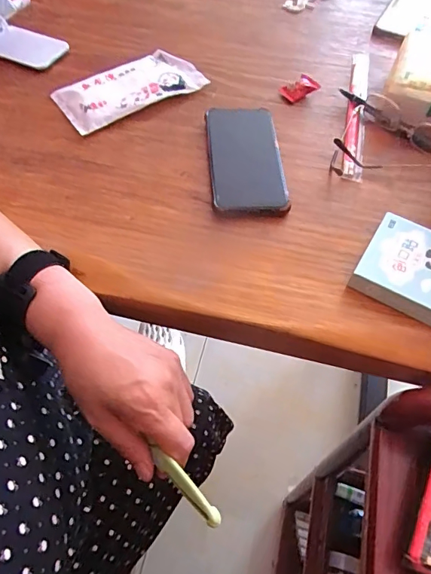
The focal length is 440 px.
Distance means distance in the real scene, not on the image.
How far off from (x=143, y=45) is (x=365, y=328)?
19.29 inches

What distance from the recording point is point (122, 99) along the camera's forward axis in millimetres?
521

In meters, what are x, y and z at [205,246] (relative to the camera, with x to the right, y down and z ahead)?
(-0.010, -0.039, 0.424)

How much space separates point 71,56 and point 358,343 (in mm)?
524

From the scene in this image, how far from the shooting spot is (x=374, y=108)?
513 millimetres

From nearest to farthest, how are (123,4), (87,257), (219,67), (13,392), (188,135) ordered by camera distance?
(13,392) < (87,257) < (188,135) < (219,67) < (123,4)

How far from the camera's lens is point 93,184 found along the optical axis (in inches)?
18.25

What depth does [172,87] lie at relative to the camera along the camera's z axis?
53.4 centimetres

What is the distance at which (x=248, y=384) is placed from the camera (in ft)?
3.734

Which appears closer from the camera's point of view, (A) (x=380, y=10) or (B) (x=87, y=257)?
(B) (x=87, y=257)

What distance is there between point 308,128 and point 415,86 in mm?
121

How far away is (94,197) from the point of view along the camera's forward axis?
1.485ft

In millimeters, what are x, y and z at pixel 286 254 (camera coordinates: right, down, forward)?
(68, -30, 418)

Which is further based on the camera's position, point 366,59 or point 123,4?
point 123,4

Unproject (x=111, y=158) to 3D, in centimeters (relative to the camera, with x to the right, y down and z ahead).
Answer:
(-11.4, -14.1, 48.4)

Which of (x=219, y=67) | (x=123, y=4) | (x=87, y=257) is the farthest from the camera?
(x=123, y=4)

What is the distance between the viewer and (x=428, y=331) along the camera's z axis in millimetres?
377

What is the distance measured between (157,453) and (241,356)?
2.772ft

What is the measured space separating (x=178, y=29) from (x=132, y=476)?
23.24 inches

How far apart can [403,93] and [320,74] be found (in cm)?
11.7

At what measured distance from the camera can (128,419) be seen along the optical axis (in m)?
0.320

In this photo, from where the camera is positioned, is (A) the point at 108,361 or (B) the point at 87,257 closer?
(A) the point at 108,361

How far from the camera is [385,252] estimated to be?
39.6 centimetres
